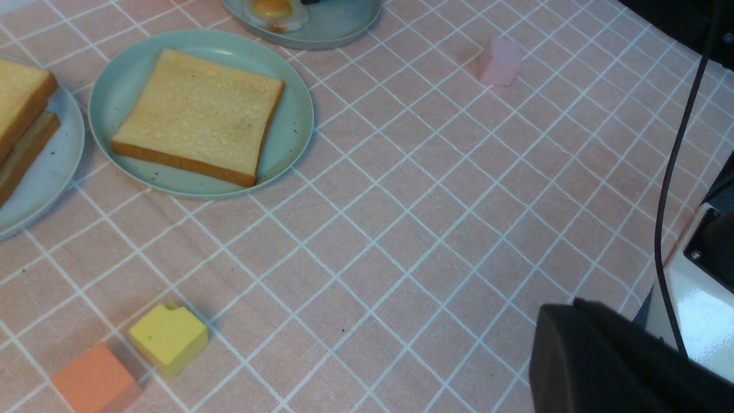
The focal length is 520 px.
Of the orange block at 94,381 and the single toast slice, the lower depth value goes to the orange block.
Side to side, the width of the yellow block at 168,339 is about 5cm.
Depth comparison of the mint-green plate at 295,123 and the pink block at 500,62: the farther is the pink block.
For the yellow block at 168,339 versus the grey-blue plate at 55,166, the deeper object is the grey-blue plate.
